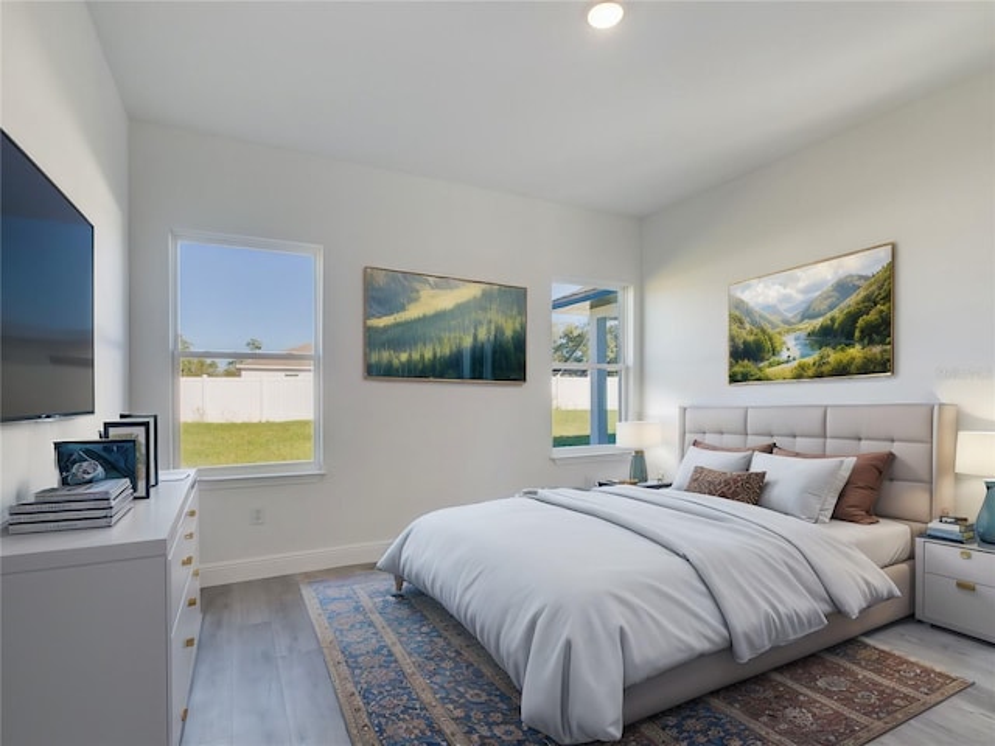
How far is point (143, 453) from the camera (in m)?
2.16
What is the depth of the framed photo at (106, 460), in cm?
193.7
